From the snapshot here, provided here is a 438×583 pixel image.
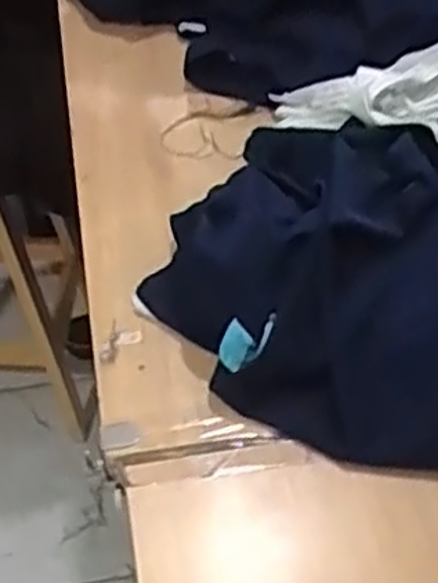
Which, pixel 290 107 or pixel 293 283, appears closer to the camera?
pixel 293 283

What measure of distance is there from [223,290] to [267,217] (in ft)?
0.214

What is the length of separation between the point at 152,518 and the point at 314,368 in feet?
0.514

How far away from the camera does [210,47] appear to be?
95.3cm

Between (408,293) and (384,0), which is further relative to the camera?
(384,0)

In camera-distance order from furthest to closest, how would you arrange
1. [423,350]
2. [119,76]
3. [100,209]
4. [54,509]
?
[54,509] → [119,76] → [100,209] → [423,350]

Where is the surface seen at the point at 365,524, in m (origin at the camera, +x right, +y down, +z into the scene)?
(0.101, 0.161, 0.611)

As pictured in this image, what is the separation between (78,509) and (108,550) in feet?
0.360

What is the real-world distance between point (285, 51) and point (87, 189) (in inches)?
9.41

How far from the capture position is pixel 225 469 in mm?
636

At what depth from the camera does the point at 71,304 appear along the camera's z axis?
1601 mm

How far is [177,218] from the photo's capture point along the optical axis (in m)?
0.779

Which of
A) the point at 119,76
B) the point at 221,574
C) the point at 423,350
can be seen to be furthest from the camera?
the point at 119,76

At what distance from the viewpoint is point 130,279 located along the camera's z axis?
0.762m

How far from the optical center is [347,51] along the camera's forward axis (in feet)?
2.764

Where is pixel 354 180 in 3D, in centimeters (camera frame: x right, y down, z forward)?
(10.6, -8.7, 71.2)

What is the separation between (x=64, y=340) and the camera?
166.7cm

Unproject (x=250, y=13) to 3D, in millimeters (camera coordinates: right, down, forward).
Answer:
(34, -293, 973)

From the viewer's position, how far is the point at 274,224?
0.680 m

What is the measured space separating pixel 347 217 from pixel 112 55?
1.452 feet

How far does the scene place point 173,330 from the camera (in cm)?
71.0

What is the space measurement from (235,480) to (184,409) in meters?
0.076

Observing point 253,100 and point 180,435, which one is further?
point 253,100
